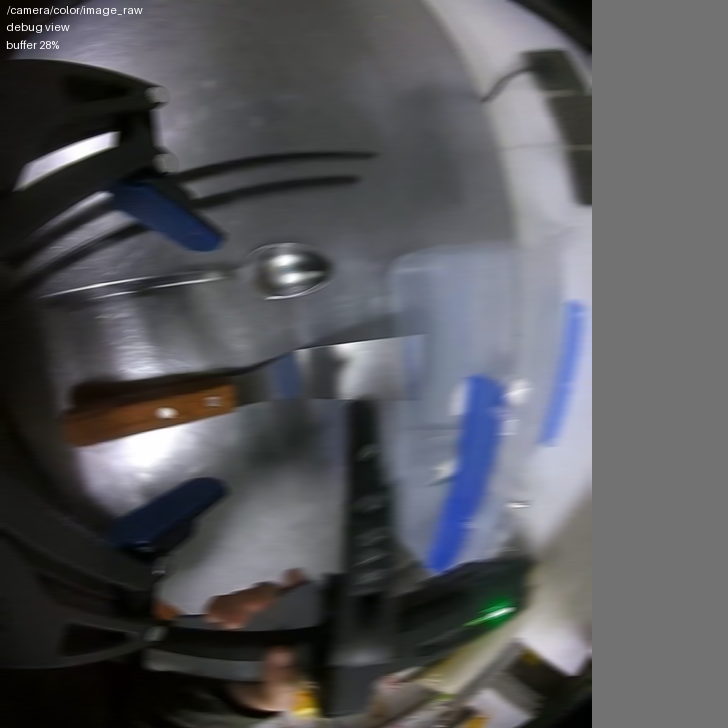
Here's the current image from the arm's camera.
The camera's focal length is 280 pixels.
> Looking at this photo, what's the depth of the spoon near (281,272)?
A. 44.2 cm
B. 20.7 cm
B
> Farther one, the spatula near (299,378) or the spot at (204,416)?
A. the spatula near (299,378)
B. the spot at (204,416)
A
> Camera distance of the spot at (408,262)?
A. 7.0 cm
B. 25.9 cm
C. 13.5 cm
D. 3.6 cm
B
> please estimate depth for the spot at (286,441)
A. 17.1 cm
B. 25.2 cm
B
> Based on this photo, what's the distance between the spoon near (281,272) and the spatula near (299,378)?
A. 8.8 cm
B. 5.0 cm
A
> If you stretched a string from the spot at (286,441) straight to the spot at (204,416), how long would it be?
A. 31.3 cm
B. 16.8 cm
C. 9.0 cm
C
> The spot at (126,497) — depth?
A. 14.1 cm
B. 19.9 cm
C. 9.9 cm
B
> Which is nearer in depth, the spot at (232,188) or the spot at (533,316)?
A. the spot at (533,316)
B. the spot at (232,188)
B
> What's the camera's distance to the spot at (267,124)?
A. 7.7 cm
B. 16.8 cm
B
